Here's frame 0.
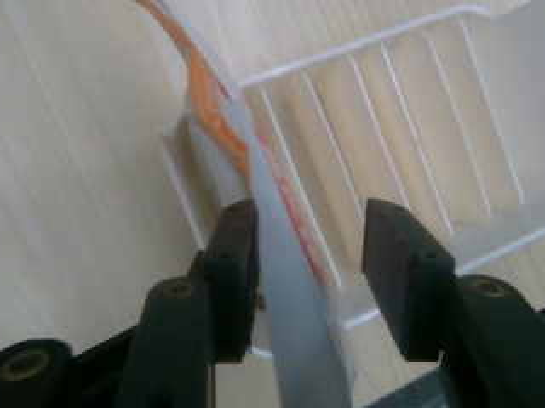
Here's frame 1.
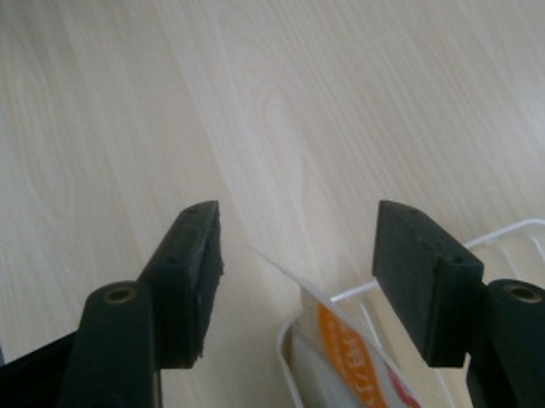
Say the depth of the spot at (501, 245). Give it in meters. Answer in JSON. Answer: {"estimate_m": 0.260}
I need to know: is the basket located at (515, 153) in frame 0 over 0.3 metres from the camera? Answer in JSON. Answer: {"estimate": false}
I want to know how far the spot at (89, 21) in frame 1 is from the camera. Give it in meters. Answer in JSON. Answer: {"estimate_m": 0.328}
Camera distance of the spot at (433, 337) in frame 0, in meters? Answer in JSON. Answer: {"estimate_m": 0.074}
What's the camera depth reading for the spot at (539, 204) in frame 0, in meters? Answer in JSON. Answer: {"estimate_m": 0.218}
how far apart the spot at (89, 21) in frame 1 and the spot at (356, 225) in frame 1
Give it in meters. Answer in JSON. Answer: {"estimate_m": 0.298}
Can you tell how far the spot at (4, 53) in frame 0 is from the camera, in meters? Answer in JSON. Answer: {"estimate_m": 0.247}
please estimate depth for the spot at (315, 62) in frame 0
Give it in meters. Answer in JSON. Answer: {"estimate_m": 0.260}
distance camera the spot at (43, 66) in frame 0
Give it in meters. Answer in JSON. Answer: {"estimate_m": 0.250}
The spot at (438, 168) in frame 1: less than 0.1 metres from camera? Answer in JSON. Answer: {"estimate": false}
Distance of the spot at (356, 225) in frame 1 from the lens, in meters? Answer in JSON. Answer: {"estimate_m": 0.308}
